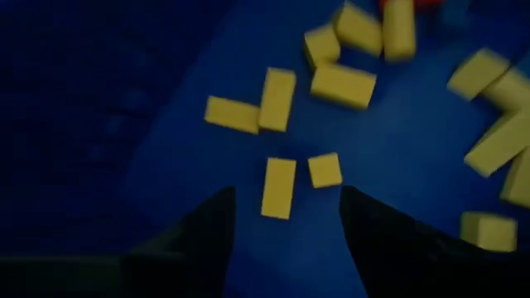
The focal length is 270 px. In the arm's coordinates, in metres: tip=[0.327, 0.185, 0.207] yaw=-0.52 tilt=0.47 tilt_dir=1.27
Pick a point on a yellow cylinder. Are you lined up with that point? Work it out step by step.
Yellow cylinder: at (400, 38)
Going straight down, the gripper lands at: (295, 187)
Error right in the image ≈ 0.109 m
Error up in the image ≈ 0.152 m
Image right, in the arm's axes = (cos(yaw), sin(yaw)) = (cos(-0.52), sin(-0.52)) = (0.868, -0.497)
Image up, in the arm's axes = (-sin(yaw), cos(yaw)) = (0.497, 0.868)
Move = error right × image right + error up × image up = 0.109 × (0.868, -0.497) + 0.152 × (0.497, 0.868) = (0.170, 0.078) m
Target = tip + move = (0.327, 0.185) + (0.170, 0.078) = (0.497, 0.263) m
Distance to move = √(0.170² + 0.078²) = 0.187 m
Lined up (within 0.02 m)? 0.187 ≥ 0.02, so no
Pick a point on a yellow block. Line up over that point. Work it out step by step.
Yellow block: at (280, 79)
Going straight down, the gripper lands at: (295, 187)
Error right in the image ≈ -0.014 m
Error up in the image ≈ 0.114 m
Image right, in the arm's axes = (cos(yaw), sin(yaw)) = (cos(-0.52), sin(-0.52)) = (0.868, -0.497)
Image up, in the arm's axes = (-sin(yaw), cos(yaw)) = (0.497, 0.868)
Move = error right × image right + error up × image up = -0.014 × (0.868, -0.497) + 0.114 × (0.497, 0.868) = (0.045, 0.106) m
Target = tip + move = (0.327, 0.185) + (0.045, 0.106) = (0.372, 0.291) m
Distance to move = √(0.045² + 0.106²) = 0.115 m
Lined up before the move (within 0.02 m)? 0.115 ≥ 0.02, so no
